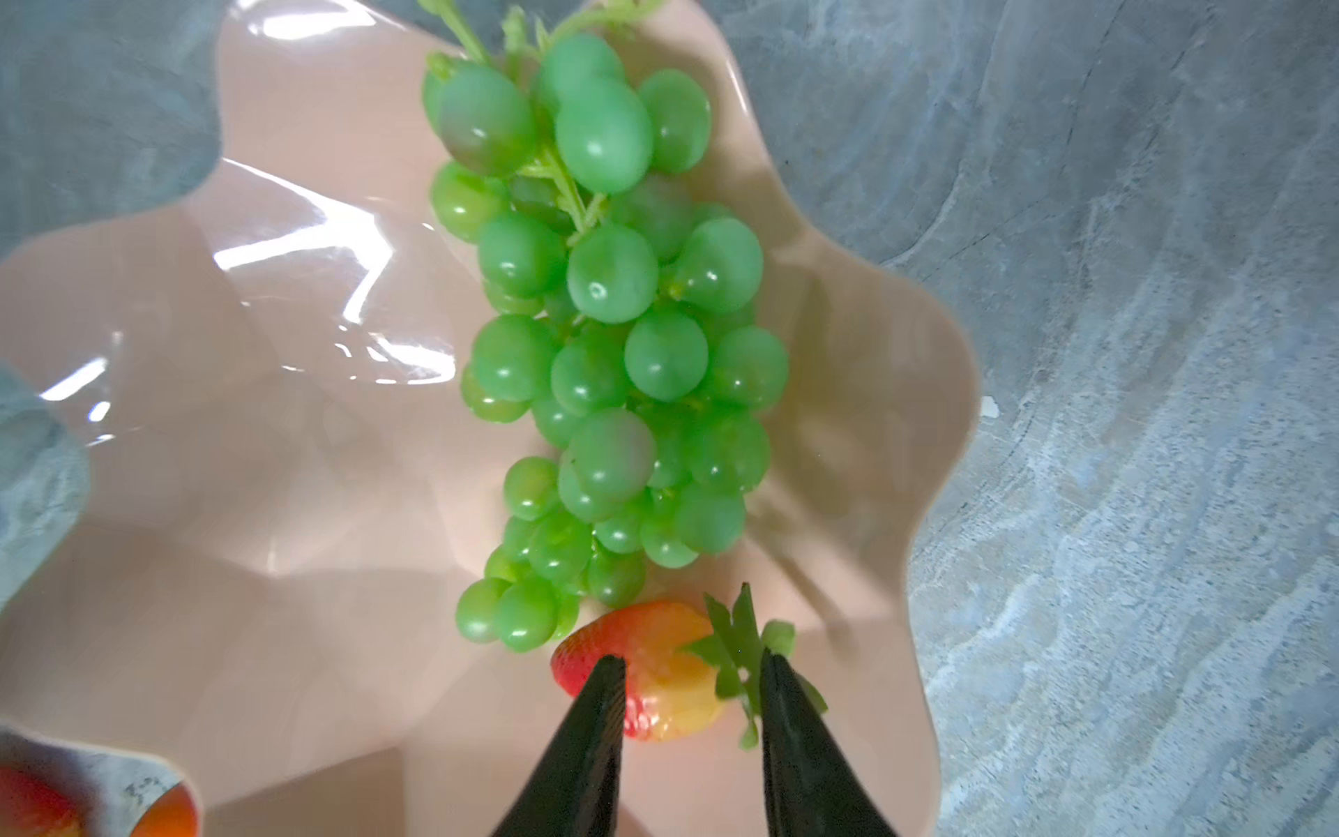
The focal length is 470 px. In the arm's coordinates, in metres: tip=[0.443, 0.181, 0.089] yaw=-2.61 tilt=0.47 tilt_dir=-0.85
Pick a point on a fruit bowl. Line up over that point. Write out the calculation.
Fruit bowl: pixel (253, 543)
Where the gripper would land: (694, 609)
Error right in the image: about -0.147 m
Error up in the image: about 0.010 m
Image right, in the arm's axes = (cos(yaw), sin(yaw)) = (cos(-2.61), sin(-2.61)) = (-0.862, -0.507)
Image up, in the arm's axes = (-sin(yaw), cos(yaw)) = (0.507, -0.862)
Move = error right * image right + error up * image up = -0.147 * (-0.862, -0.507) + 0.010 * (0.507, -0.862) = (0.132, 0.066) m
Target = tip + move = (0.443, 0.181) + (0.132, 0.066) = (0.575, 0.247) m
Distance to move = sqrt(0.132^2 + 0.066^2) = 0.148 m
Lined up already (within 0.02 m)? 0.148 >= 0.02, so no
